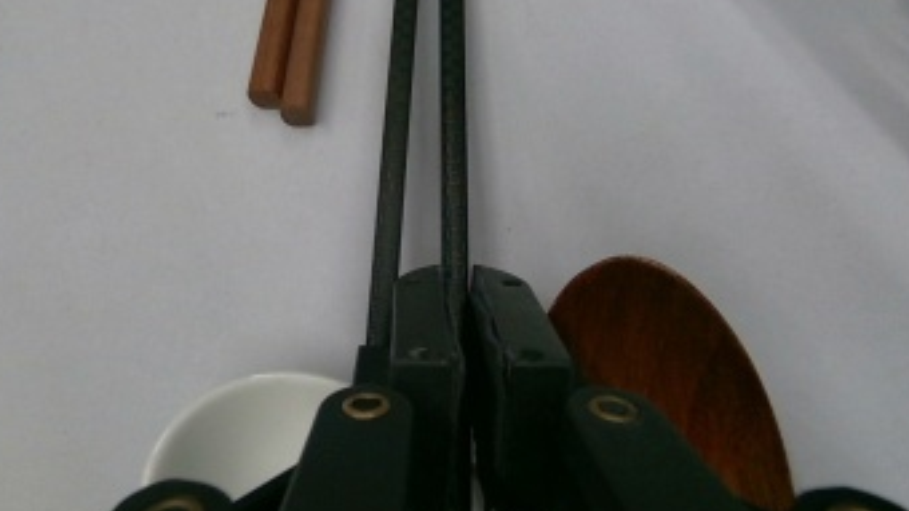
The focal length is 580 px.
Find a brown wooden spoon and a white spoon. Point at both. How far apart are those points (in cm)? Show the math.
Brown wooden spoon: pixel (669, 351), depth ≈ 9.6 cm
White spoon: pixel (233, 442), depth ≈ 9.8 cm
Difference across the image ≈ 7.4 cm
Depth difference = 9.8 − 9.6 = 0.2 cm
Distance = √(difference across the image² + depth difference²) = √(7.4² + 0.2²) = 7.4 cm
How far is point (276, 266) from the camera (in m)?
0.124
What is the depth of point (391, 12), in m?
0.145
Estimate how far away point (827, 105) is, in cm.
12.6
